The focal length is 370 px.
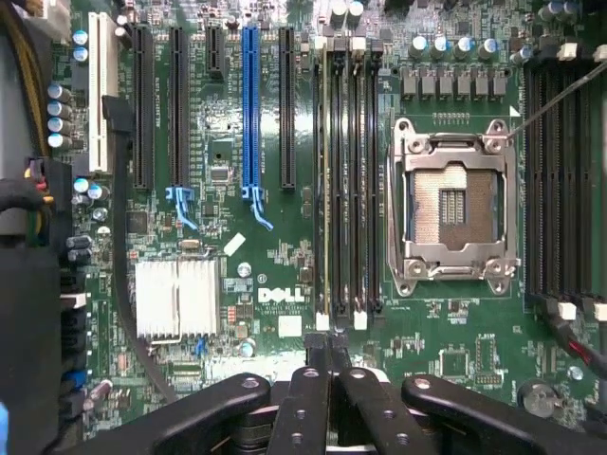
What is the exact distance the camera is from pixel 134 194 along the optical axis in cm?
21.5

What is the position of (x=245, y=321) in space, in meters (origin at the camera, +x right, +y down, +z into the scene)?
(-0.033, 0.052, 0.216)

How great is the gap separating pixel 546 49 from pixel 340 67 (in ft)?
0.368

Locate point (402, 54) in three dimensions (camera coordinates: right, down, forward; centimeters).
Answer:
(5.9, -10.4, 21.8)

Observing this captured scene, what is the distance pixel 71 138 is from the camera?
0.698ft

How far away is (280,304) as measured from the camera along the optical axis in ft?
0.711

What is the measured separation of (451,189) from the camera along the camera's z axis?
0.215m

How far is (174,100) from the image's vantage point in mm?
209

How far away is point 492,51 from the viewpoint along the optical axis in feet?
0.691

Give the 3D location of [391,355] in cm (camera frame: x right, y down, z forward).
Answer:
(5.2, 7.3, 21.8)

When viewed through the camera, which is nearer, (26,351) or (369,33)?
(26,351)

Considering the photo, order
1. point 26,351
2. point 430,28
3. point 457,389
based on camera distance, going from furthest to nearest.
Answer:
point 430,28 → point 26,351 → point 457,389

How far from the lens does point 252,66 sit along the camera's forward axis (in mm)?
209

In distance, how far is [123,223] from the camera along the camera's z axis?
0.687 ft

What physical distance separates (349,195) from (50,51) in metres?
0.190

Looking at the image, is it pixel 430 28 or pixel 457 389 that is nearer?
pixel 457 389

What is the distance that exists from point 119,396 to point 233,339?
0.075m

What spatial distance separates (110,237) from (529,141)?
250mm

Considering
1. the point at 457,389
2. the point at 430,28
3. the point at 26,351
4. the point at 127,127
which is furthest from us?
the point at 430,28

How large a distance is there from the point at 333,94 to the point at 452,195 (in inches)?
3.57

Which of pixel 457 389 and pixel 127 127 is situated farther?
pixel 127 127

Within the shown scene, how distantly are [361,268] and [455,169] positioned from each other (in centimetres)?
7.9

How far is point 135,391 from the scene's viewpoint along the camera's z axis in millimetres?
215
